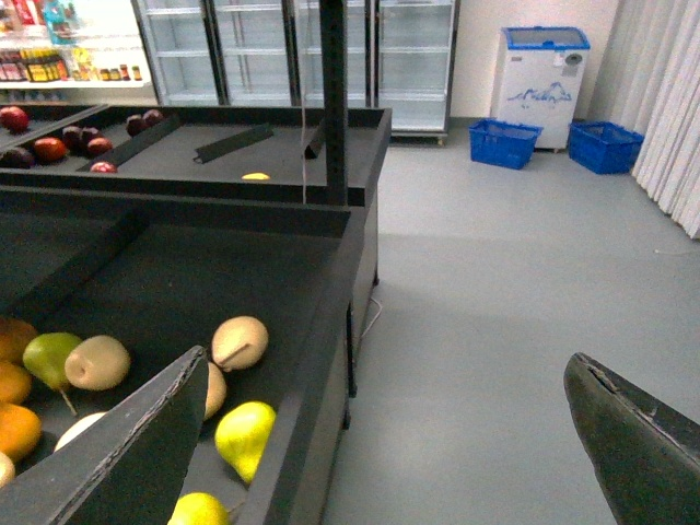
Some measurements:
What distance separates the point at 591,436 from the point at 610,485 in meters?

0.009 meters

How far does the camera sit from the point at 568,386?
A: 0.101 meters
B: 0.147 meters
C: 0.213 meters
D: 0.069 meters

A

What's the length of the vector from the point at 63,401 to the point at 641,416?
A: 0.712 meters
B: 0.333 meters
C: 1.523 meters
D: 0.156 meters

A

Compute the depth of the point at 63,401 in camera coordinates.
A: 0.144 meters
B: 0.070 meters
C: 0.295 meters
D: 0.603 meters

D

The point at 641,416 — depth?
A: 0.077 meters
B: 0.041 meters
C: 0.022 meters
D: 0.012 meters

A

